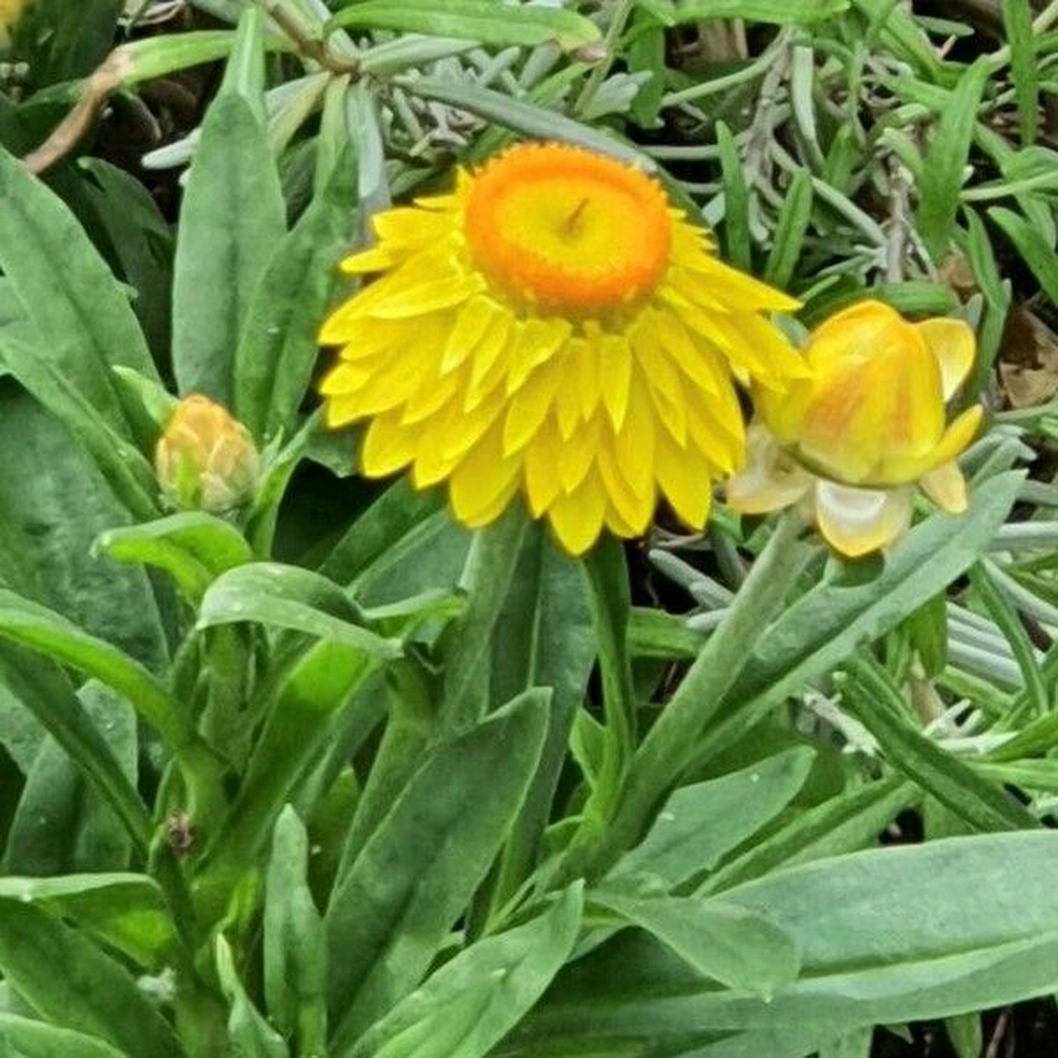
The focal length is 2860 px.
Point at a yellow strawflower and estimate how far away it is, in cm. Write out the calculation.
Position in the image: (552, 346)
Edges: (334, 314), (796, 374)
Span in pixels = √((796 − 334)² + (374 − 314)²) = 466 px
Real span ≈ 4.6 cm
Depth = focal length × real span ÷ span in pixels = 2860 × 4.6 ÷ 466 = 28.2 cm
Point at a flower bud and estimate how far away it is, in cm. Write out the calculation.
Position in the image: (863, 429)
Edges: (759, 514), (958, 320)
Span in pixels = √((958 − 759)² + (514 − 320)²) = 278 px
Real span ≈ 2.8 cm
Depth = focal length × real span ÷ span in pixels = 2860 × 2.8 ÷ 278 = 28.8 cm
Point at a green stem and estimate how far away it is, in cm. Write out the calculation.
Position in the image: (693, 704)
Edges: (573, 877), (799, 521)
Span in pixels = √((799 − 573)² + (877 − 521)²) = 422 px
Real span ≈ 4.5 cm
Depth = focal length × real span ÷ span in pixels = 2860 × 4.5 ÷ 422 = 30.5 cm
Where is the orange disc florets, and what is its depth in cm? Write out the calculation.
Position in the image: (568, 228)
Edges: (468, 201), (667, 256)
Span in pixels = √((667 − 468)² + (256 − 201)²) = 206 px
Real span ≈ 2.1 cm
Depth = focal length × real span ÷ span in pixels = 2860 × 2.1 ÷ 206 = 29.2 cm
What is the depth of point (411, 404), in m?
0.278
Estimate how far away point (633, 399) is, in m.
0.279
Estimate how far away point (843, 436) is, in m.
0.280
